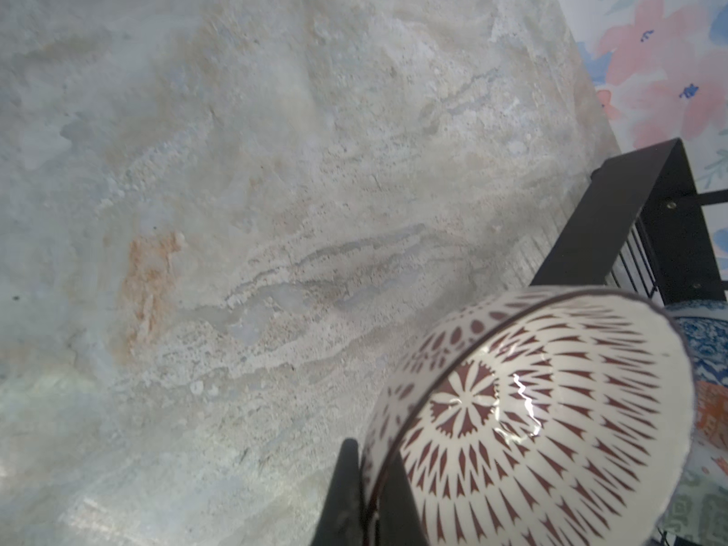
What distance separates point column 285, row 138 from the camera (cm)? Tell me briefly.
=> About 16.9 cm from the camera.
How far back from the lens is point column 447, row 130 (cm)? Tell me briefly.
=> Somewhere near 22.4 cm.
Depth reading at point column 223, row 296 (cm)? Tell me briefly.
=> Estimated at 15.3 cm.
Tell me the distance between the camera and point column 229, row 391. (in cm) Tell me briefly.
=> Approximately 15.4 cm.
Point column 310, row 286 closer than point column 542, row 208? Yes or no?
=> Yes
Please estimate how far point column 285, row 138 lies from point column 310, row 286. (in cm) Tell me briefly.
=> 7.7 cm
